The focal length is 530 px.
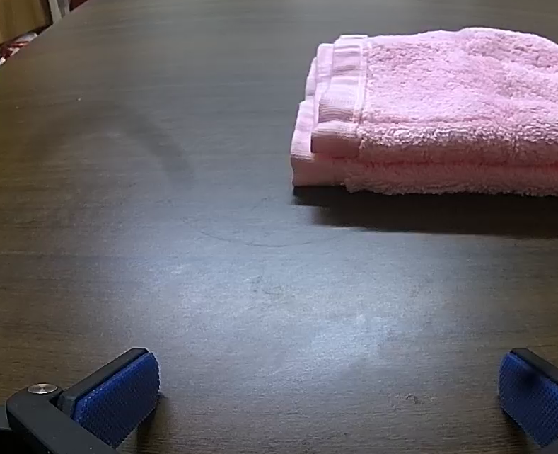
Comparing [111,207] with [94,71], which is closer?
[111,207]

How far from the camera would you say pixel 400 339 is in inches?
6.55

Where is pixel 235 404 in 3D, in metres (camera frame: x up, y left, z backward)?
(-0.053, 0.014, -0.151)

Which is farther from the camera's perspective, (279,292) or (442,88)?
(442,88)

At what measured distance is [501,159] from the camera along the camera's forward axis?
208 millimetres

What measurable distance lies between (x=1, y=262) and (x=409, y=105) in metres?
0.196

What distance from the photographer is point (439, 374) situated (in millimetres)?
154

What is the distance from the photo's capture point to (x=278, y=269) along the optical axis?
0.197 meters

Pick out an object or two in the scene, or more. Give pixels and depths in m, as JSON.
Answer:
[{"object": "pink towel", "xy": [468, 115], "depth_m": 0.216}, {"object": "dark wooden table", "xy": [107, 207], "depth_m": 0.236}]

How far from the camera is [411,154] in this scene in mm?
212

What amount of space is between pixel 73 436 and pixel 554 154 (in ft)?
0.681

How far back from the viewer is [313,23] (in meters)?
0.440

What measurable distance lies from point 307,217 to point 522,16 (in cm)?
40.1

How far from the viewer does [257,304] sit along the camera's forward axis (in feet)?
0.602

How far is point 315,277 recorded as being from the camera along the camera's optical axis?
7.56 inches

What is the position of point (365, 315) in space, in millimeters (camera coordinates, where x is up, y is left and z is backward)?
(-30, -29, -176)

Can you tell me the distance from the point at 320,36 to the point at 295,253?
263 mm

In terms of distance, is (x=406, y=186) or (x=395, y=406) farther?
(x=406, y=186)
